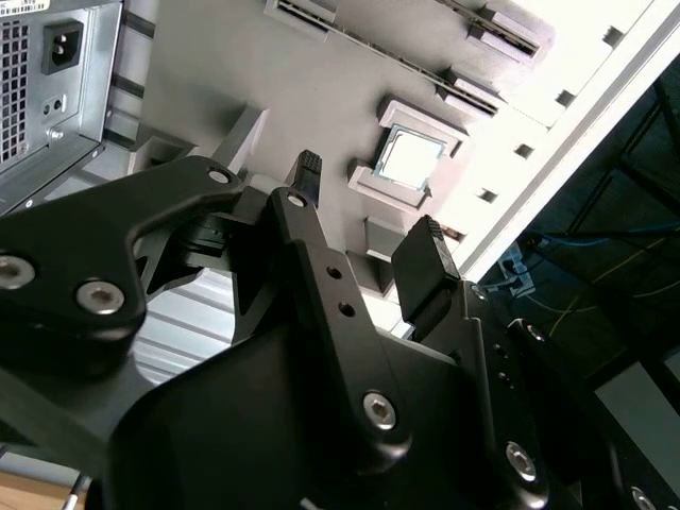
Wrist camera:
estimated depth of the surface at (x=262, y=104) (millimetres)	270
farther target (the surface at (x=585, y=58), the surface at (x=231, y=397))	surface at (x=585, y=58)
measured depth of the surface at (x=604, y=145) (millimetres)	1122
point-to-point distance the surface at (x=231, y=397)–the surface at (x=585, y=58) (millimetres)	293
